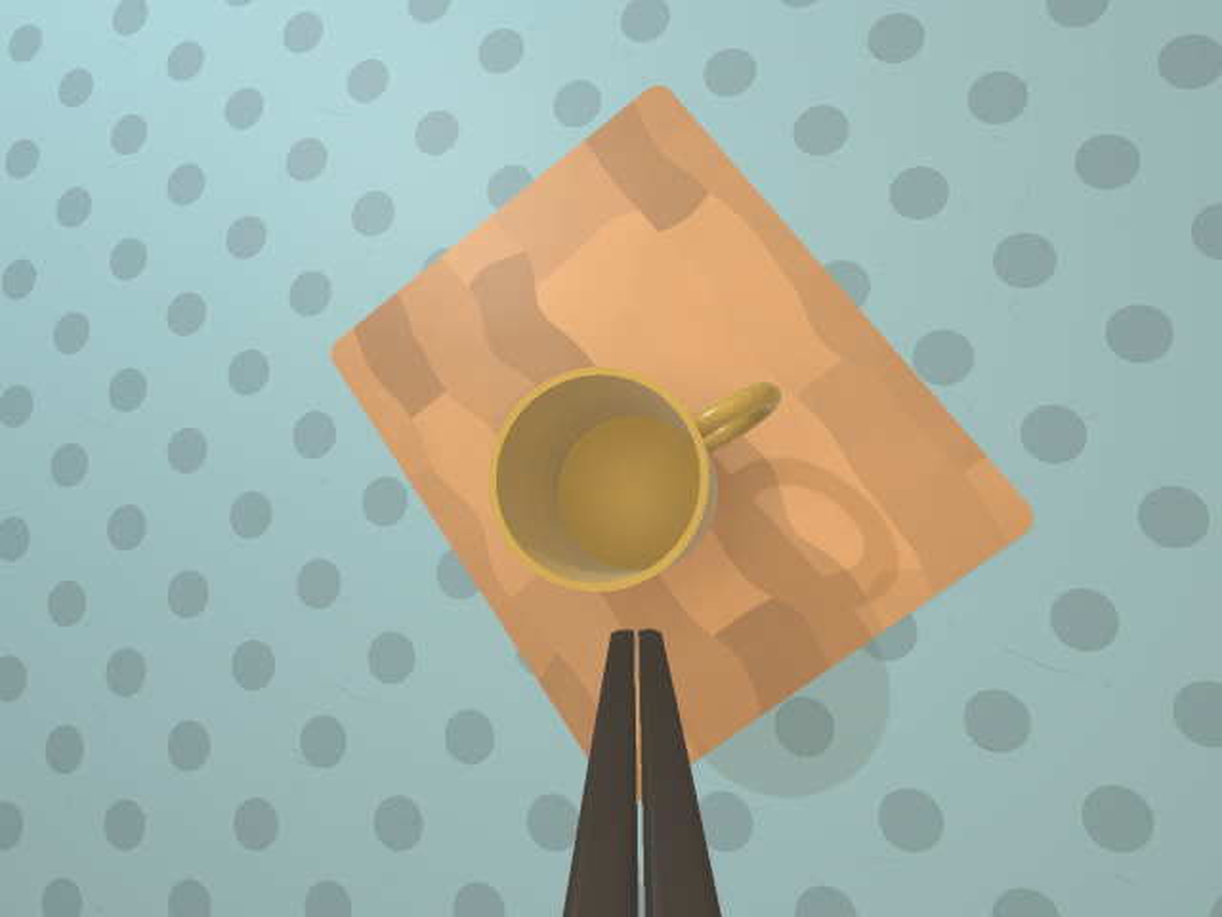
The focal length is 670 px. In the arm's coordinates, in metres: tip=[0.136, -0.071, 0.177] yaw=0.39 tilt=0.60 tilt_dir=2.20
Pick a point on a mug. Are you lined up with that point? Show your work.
Mug: at (611, 474)
Where the gripper would land if lowered vertically: (697, 577)
Gap right in the image ≈ -0.040 m
Gap up in the image ≈ 0.051 m
Image right, in the arm's axes = (cos(yaw), sin(yaw)) = (cos(0.39), sin(0.39)) = (0.925, 0.380)
Image up, in the arm's axes = (-sin(yaw), cos(yaw)) = (-0.380, 0.925)
Move = gap right × image right + gap up × image up = -0.040 × (0.925, 0.380) + 0.051 × (-0.380, 0.925) = (-0.056, 0.032) m
Target = tip + move = (0.136, -0.071) + (-0.056, 0.032) = (0.080, -0.039) m
Length of the move = √((-0.056)² + 0.032²) = 0.064 m
Lined up (within 0.02 m)? 0.064 ≥ 0.02, so no
